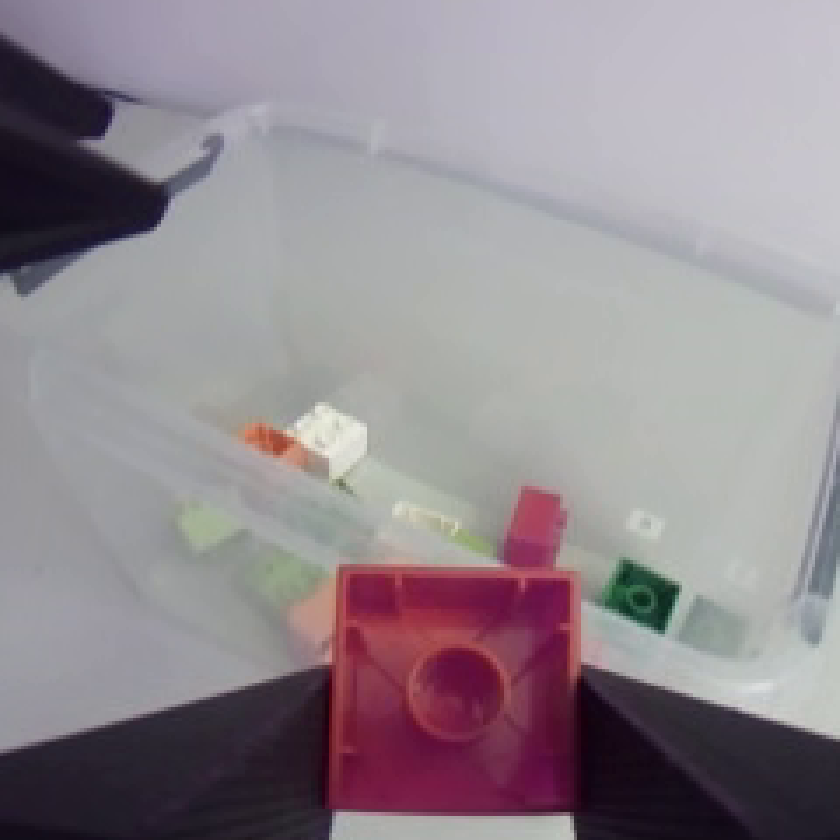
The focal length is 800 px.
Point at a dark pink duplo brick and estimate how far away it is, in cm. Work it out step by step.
Pixel: (453, 642)
Endpoints: (453, 568), (453, 813)
Apparent size = 813 - 568 = 245 px
Actual size ≈ 3.1 cm
Distance = focal length × actual size / apparent size = 800 × 3.1 / 245 = 10.1 cm
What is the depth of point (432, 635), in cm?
9.8
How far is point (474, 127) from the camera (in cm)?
61.4
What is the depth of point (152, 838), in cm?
4.2
